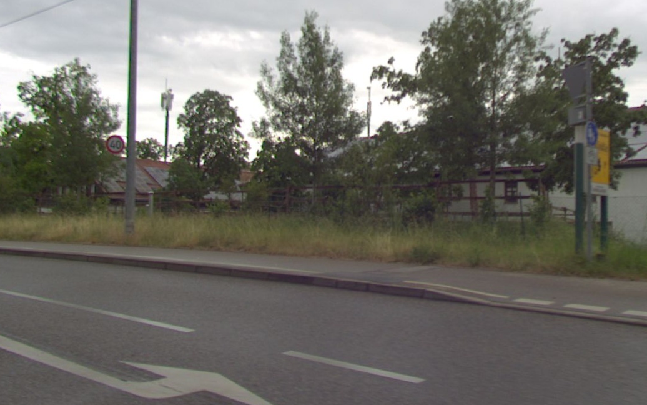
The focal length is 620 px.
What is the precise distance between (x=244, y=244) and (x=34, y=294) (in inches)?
265

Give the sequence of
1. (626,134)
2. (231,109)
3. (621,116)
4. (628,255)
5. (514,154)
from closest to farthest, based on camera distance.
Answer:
(628,255) < (514,154) < (621,116) < (626,134) < (231,109)

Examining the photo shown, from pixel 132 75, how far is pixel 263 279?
11.9 metres

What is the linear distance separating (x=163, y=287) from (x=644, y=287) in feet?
24.2

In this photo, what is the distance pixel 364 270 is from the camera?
11294 mm

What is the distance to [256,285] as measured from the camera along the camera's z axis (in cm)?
1035

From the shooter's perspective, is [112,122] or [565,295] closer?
[565,295]

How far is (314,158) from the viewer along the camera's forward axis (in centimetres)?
2318

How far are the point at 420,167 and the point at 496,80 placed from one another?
31.5 m

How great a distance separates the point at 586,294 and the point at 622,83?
23832 millimetres

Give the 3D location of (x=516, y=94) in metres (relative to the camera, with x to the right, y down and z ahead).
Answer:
(5.75, -3.11, 18.07)

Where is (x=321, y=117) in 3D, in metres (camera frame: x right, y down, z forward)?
(-0.04, -2.82, 21.15)

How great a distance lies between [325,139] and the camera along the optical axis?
2136 centimetres

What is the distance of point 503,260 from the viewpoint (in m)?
11.5

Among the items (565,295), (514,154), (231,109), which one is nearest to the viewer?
(565,295)

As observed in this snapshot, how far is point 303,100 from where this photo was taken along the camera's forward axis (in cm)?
2349

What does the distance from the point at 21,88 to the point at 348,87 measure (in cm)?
4637

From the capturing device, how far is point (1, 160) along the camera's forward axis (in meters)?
37.1

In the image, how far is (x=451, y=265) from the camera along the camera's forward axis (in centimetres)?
1186

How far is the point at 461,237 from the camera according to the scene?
49.9ft

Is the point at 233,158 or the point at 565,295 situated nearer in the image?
the point at 565,295

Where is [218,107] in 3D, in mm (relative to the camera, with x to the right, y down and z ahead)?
(-10735, -9652, 65656)

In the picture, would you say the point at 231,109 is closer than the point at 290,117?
No
